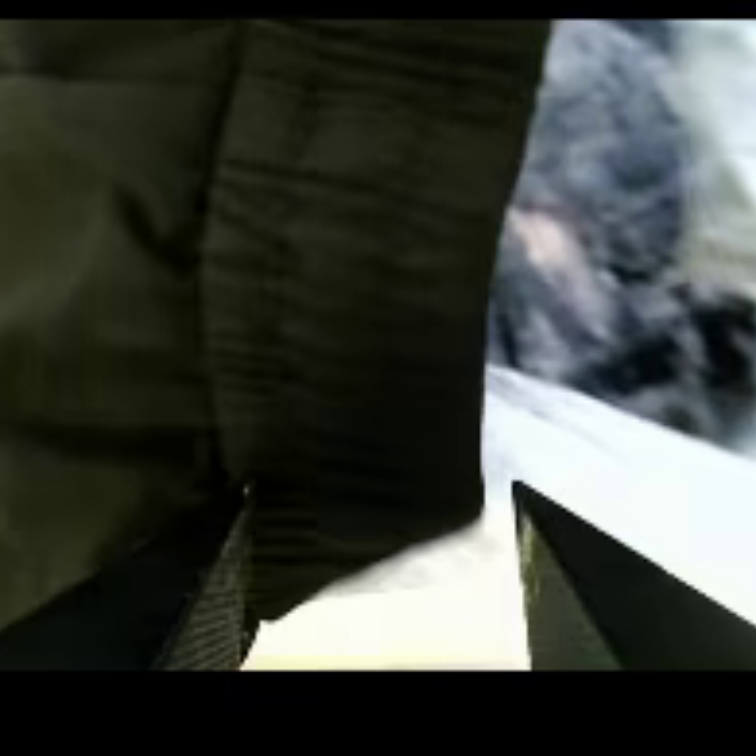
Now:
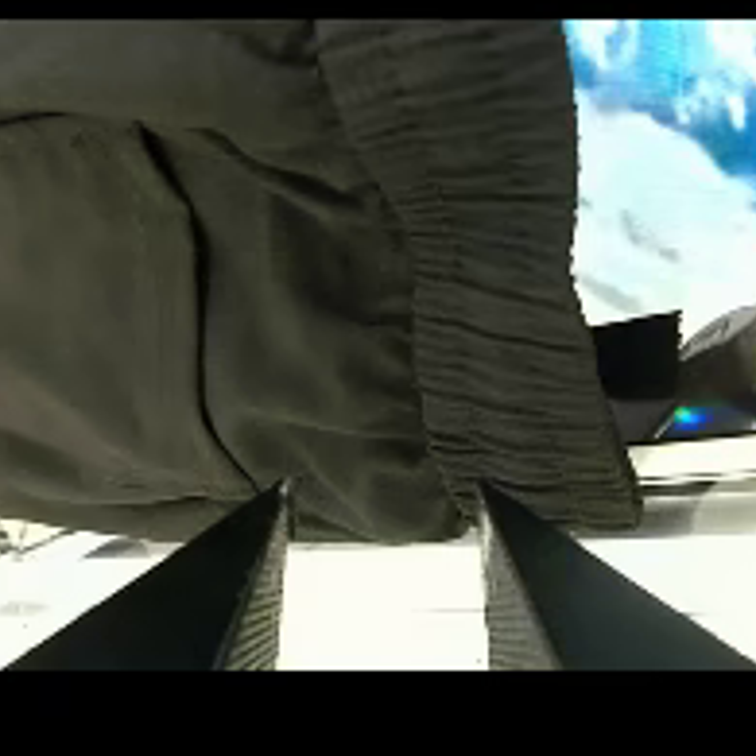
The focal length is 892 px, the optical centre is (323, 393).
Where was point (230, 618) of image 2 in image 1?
on the gripper
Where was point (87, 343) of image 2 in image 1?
out of view
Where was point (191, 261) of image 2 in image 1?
out of view
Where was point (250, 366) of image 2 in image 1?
out of view
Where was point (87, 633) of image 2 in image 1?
on the gripper
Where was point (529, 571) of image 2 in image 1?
on the gripper
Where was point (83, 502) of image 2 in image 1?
out of view
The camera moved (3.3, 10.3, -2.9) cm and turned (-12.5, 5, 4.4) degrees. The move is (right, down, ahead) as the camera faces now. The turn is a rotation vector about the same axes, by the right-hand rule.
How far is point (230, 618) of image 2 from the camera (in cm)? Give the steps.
Same point in image 1: it moves with the camera, so can't triangulate
Depth ≈ 12.1 cm
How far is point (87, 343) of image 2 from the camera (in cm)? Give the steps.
Same point in image 1: out of view, so can't triangulate
Depth ≈ 26.2 cm
